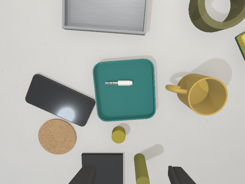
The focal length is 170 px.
> Estimate how far from the lens the coaster near x=57, y=136 is.
Around 16.9 inches
> Q: distance between the plug near x=120, y=83 and the tile near x=106, y=167?
Around 8.6 inches
> What's the z-distance of the plug near x=120, y=83 from the camera?
Around 15.3 inches
